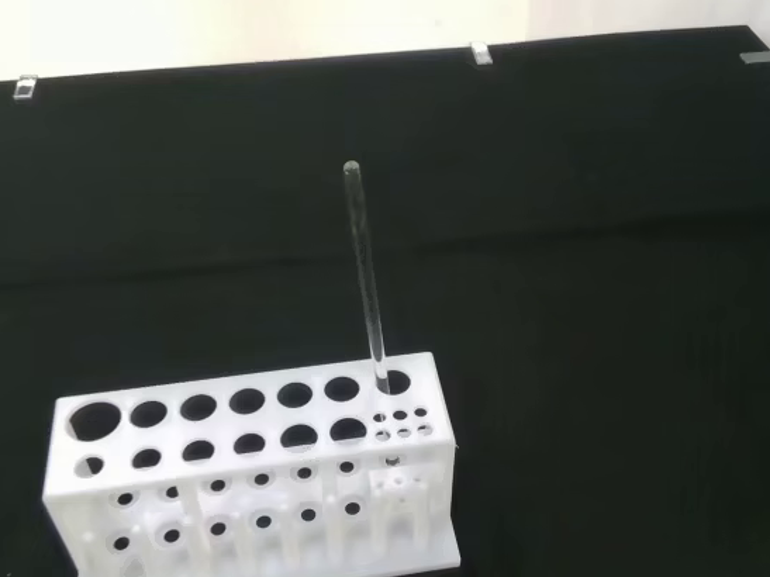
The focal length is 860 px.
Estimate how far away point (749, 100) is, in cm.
91.8
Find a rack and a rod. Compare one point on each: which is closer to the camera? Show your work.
Rack: pixel (249, 493), depth ≈ 50.8 cm
Rod: pixel (366, 275), depth ≈ 45.9 cm
Depths: 45.9 < 50.8
Closer: rod
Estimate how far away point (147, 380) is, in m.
0.640
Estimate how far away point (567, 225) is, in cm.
76.9
